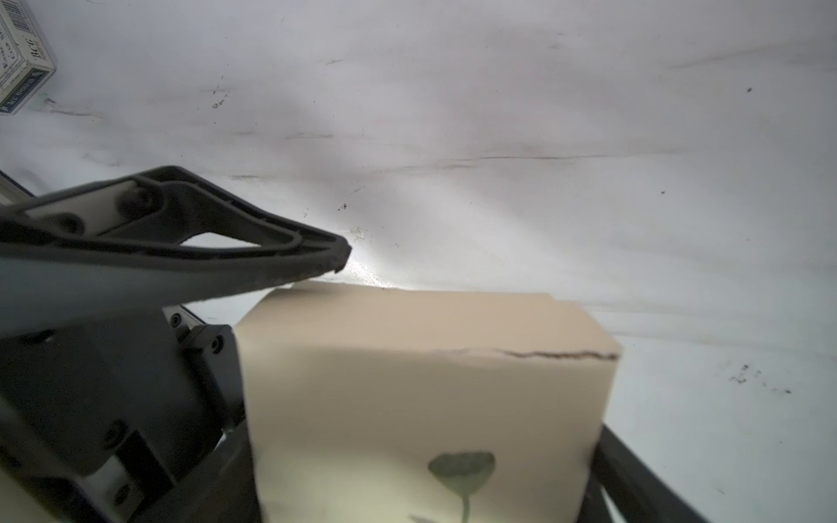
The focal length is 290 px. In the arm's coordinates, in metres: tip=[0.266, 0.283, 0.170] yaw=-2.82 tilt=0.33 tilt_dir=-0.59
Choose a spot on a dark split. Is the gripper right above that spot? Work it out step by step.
Dark split: pixel (556, 354)
Where the gripper would land: (411, 418)
Offset right in the picture ≈ 0.036 m
Offset up in the picture ≈ 0.034 m
Picture right, in the arm's axes = (cos(yaw), sin(yaw)) = (cos(-2.82), sin(-2.82)) = (-0.949, -0.316)
Picture up, in the arm's axes = (-sin(yaw), cos(yaw)) = (0.316, -0.949)
Move = offset right × picture right + offset up × picture up = 0.036 × (-0.949, -0.316) + 0.034 × (0.316, -0.949) = (-0.023, -0.044) m
Goal = tip + move = (0.266, 0.283) + (-0.023, -0.044) = (0.243, 0.239) m
Length of the move = √((-0.023)² + (-0.044)²) = 0.050 m
Lined up (within 0.02 m)? 0.050 ≥ 0.02, so no
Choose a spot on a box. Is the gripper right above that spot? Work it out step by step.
Box: pixel (430, 397)
Where the gripper would land: (411, 418)
Offset right in the picture ≈ 0.008 m
Offset up in the picture ≈ 0.025 m
Picture right, in the arm's axes = (cos(yaw), sin(yaw)) = (cos(-2.82), sin(-2.82)) = (-0.949, -0.316)
Picture up, in the arm's axes = (-sin(yaw), cos(yaw)) = (0.316, -0.949)
Move = offset right × picture right + offset up × picture up = 0.008 × (-0.949, -0.316) + 0.025 × (0.316, -0.949) = (0.000, -0.026) m
Goal = tip + move = (0.266, 0.283) + (0.000, -0.026) = (0.266, 0.257) m
Length of the move = √(0.000² + (-0.026)²) = 0.026 m
Lined up (within 0.02 m)? 0.026 ≥ 0.02, so no
